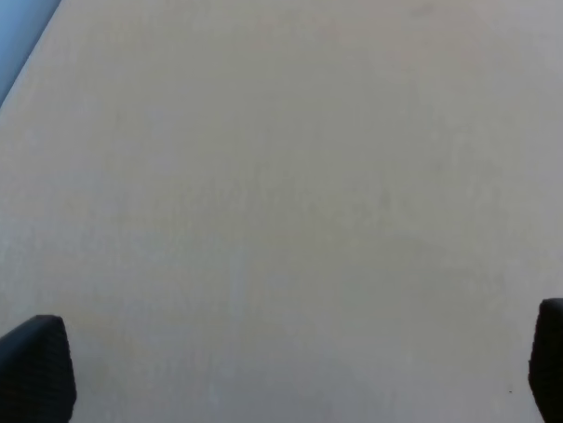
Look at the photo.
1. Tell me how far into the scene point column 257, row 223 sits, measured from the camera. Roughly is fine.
About 0.42 m.
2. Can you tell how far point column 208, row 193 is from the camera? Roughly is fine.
About 0.43 m.
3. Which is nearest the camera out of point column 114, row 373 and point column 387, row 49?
Point column 114, row 373.
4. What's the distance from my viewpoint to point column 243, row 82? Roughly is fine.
About 0.49 m.
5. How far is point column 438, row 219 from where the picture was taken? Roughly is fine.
About 0.43 m.
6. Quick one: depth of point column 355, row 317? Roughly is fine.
About 0.38 m.
